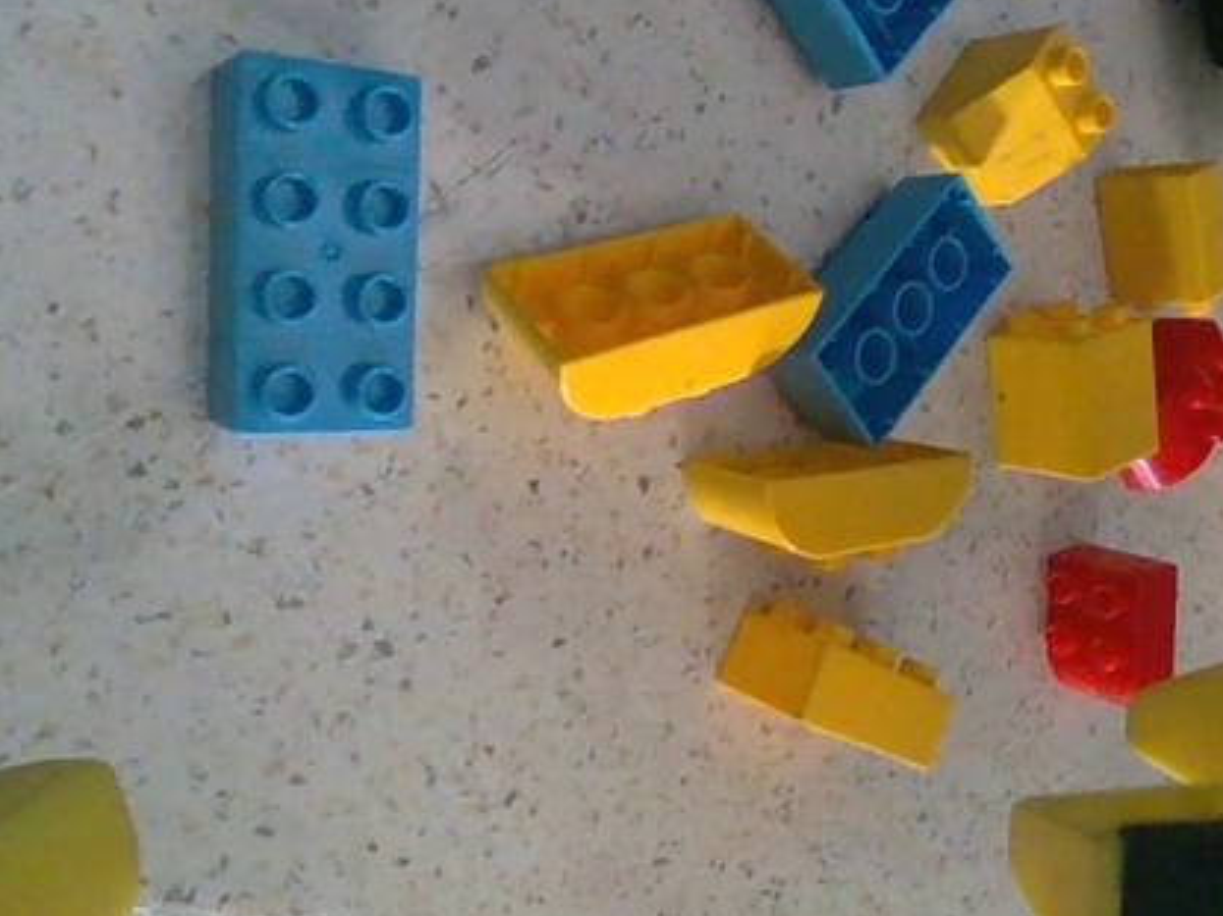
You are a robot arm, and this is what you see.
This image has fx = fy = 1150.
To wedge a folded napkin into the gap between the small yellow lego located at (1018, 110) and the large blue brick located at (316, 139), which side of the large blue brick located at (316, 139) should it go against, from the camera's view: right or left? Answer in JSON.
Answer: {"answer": "right"}
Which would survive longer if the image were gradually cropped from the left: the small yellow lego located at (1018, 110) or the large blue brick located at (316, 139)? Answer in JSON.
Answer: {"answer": "the small yellow lego"}
